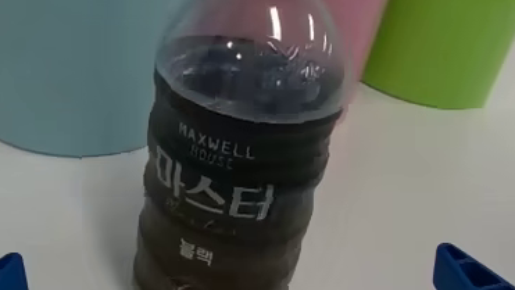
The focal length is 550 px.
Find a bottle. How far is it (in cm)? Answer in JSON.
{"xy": [247, 100], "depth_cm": 16.7}
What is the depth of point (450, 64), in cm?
46.8
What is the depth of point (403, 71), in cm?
48.2
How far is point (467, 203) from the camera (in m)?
0.363
